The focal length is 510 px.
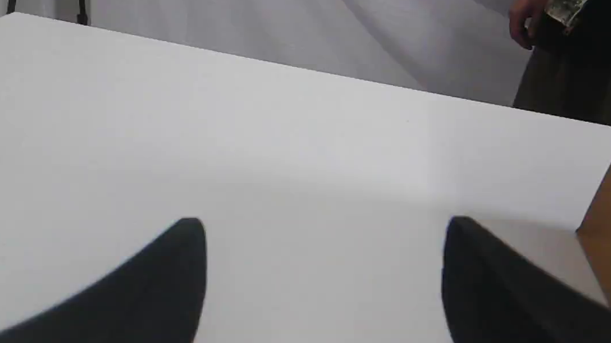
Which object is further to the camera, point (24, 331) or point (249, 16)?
point (249, 16)

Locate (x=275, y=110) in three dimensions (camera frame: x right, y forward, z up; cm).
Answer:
(-3.2, 54.4, 6.5)

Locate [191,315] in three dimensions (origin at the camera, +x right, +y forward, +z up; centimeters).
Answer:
(-2.4, 11.2, -3.0)

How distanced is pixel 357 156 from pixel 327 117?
0.07 metres

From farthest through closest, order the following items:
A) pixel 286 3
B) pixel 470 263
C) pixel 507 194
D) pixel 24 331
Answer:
pixel 286 3 → pixel 507 194 → pixel 470 263 → pixel 24 331

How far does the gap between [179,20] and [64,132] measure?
87.0cm

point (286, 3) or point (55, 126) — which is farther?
point (286, 3)

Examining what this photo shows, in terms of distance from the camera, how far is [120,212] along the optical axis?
37.7cm

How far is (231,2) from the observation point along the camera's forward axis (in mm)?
1224

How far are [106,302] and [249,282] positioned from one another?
0.26m

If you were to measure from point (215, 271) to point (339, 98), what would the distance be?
0.30m

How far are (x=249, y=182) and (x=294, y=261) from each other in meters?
0.10

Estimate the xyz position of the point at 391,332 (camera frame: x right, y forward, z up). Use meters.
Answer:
(0.051, 0.315, -0.095)

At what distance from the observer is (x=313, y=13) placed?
1.24 meters

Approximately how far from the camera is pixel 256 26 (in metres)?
1.26

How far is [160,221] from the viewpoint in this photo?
0.37m

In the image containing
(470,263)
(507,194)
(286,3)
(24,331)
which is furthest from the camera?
(286,3)

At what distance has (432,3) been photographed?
1208 millimetres

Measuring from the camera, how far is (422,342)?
31.1 centimetres

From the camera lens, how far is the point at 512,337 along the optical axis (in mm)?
86

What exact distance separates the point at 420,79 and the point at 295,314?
3.624 feet

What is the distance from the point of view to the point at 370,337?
12.19 inches

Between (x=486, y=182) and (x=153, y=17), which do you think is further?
(x=153, y=17)
